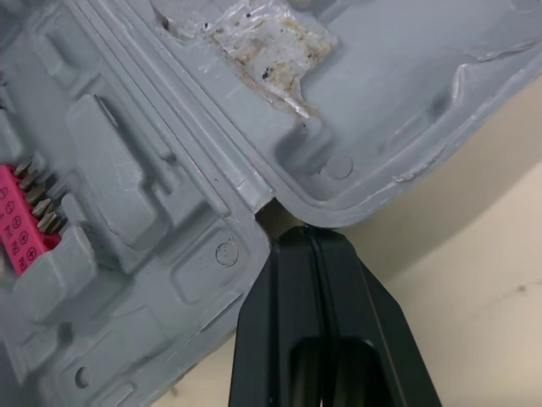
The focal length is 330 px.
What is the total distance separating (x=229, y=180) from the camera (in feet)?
0.324

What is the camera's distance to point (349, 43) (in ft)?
0.349

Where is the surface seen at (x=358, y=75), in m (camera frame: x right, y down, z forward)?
(0.026, -0.040, 0.103)

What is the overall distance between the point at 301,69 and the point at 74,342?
122mm

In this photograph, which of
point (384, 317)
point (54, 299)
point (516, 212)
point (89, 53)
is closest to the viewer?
point (384, 317)

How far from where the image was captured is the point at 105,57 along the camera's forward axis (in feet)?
0.428

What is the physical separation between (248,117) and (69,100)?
90 mm

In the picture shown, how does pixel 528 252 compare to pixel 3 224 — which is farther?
pixel 3 224

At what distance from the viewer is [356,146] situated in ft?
0.320

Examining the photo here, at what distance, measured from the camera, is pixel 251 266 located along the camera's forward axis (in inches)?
3.44

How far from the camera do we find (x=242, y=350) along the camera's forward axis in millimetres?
60

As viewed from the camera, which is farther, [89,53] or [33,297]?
[89,53]

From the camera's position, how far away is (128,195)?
11.3 centimetres

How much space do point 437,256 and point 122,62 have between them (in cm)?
12.8

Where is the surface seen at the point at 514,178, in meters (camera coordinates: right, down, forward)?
(0.063, -0.007, 0.087)

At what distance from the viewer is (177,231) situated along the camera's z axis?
0.107 m

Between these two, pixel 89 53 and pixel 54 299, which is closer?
pixel 54 299

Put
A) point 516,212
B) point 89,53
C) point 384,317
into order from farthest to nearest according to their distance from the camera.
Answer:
point 89,53, point 516,212, point 384,317

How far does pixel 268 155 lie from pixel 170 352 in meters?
0.062

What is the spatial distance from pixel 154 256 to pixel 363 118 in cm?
8.0

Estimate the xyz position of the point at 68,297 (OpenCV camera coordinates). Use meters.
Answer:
(-0.070, 0.032, 0.112)

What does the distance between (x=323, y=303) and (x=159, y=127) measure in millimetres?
82

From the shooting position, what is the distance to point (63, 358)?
116mm
